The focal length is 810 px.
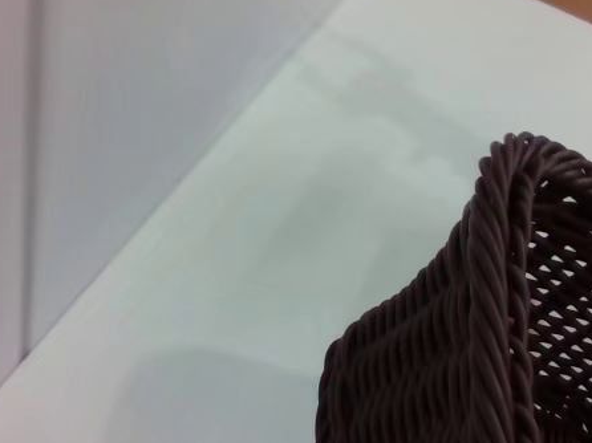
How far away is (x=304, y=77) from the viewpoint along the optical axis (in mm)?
675

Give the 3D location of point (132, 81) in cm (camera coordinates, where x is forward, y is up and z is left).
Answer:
(40.0, 6.9, 8.1)

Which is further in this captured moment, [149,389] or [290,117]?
[290,117]

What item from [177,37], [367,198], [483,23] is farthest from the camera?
[483,23]

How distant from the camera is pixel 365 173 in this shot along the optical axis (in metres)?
0.620

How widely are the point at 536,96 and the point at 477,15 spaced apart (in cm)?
11.6

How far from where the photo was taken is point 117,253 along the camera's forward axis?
0.507 m

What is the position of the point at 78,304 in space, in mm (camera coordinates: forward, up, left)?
(477, -50, 129)

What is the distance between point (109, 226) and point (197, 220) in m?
0.088

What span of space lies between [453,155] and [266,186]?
0.167 metres

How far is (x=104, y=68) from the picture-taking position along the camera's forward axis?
0.362 metres

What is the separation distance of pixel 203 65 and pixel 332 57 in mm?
231

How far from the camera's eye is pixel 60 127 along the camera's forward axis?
13.66 inches

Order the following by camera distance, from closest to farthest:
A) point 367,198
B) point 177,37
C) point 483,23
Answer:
point 177,37, point 367,198, point 483,23

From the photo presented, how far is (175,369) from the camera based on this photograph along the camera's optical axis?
0.472 meters

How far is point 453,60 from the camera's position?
743 millimetres

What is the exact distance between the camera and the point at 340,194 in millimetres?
599

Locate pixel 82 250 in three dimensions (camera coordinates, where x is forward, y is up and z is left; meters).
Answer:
(0.445, -0.016, 0.118)

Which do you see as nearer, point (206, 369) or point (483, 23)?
point (206, 369)

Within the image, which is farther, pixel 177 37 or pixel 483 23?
pixel 483 23

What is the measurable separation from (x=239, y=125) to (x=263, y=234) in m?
0.104

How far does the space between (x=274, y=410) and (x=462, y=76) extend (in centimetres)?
38.8

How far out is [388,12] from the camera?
768 millimetres
